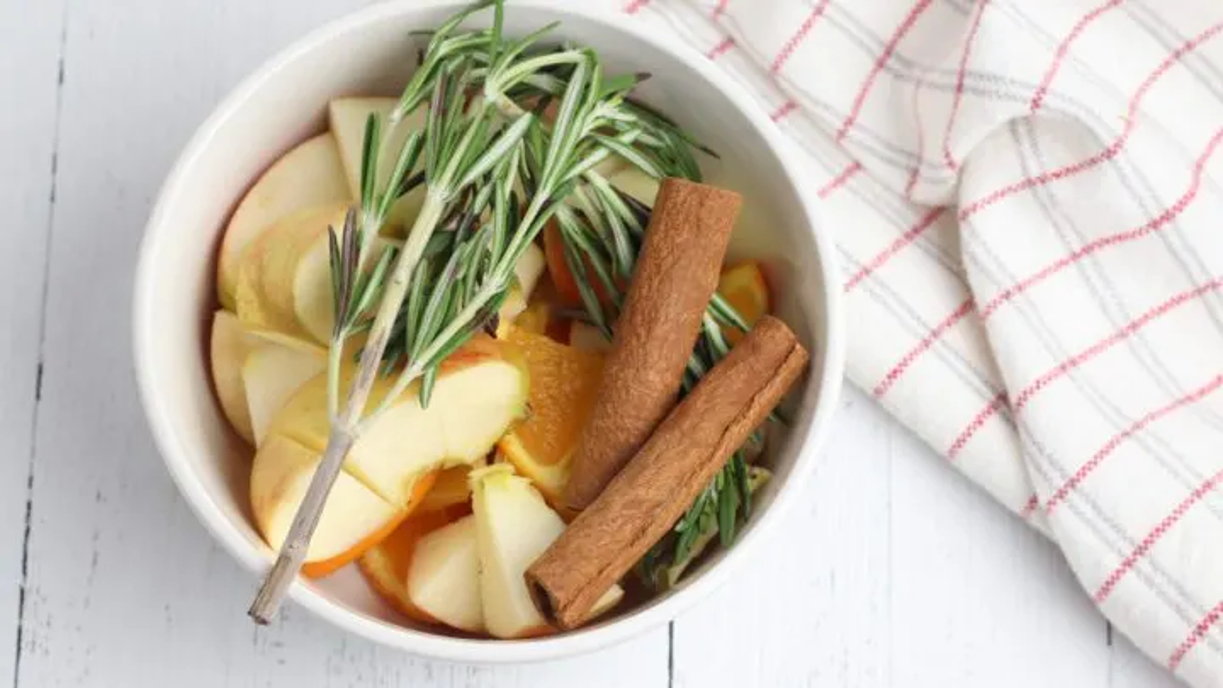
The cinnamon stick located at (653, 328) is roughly 19 mm across.
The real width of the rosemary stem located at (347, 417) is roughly 5 mm.
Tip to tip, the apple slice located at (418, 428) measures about 59 mm.
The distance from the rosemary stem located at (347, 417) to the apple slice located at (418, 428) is 25 mm.
